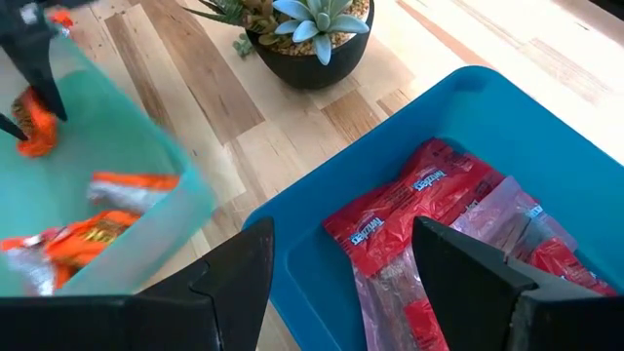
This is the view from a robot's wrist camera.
How far apart are the fingertips and the translucent teal bin at (111, 140)?
(1) 10.9 cm
(2) 41.5 cm
(3) 17.1 cm
(4) 26.6 cm
=> 4
How far forward until the jaws are level with the blue bin at (475, 111)?
(1) 20.4 cm
(2) 57.1 cm
(3) 12.2 cm
(4) 34.1 cm
=> 3
the move, not forward, that aims the claw at the blue bin at (475, 111)?
(1) left: 9.6 cm, then up: 2.1 cm
(2) right: 9.6 cm, then down: 2.1 cm
(3) right: 9.6 cm, then up: 2.1 cm
(4) left: 9.6 cm, then down: 2.1 cm
=> 3
